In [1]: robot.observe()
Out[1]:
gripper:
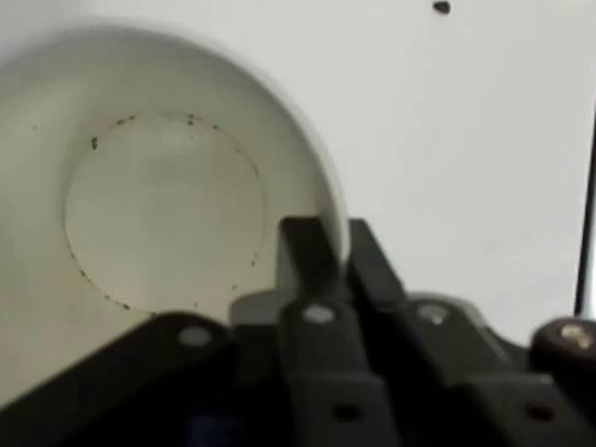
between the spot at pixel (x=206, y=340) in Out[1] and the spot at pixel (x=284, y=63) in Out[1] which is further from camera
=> spot at pixel (x=284, y=63) in Out[1]
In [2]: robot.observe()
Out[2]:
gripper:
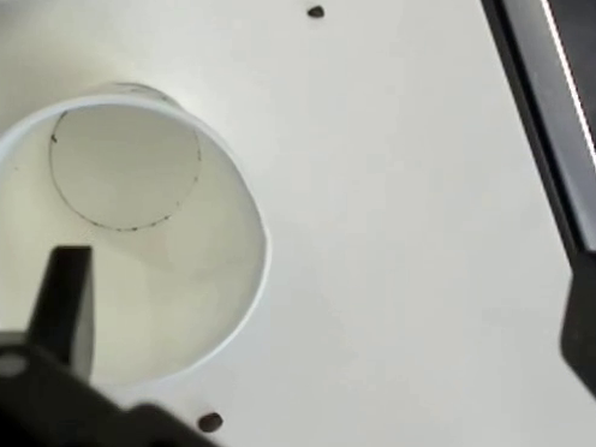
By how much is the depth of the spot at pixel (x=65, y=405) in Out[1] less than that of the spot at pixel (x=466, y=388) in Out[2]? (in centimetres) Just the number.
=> 30.5
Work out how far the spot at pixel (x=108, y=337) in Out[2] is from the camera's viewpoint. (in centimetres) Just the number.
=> 29.5
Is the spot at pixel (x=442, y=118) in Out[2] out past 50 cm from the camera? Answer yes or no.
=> No
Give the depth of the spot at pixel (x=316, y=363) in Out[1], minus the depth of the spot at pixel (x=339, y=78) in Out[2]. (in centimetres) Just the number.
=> -24.3
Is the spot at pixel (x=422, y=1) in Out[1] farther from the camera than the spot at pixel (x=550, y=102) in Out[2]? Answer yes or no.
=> No
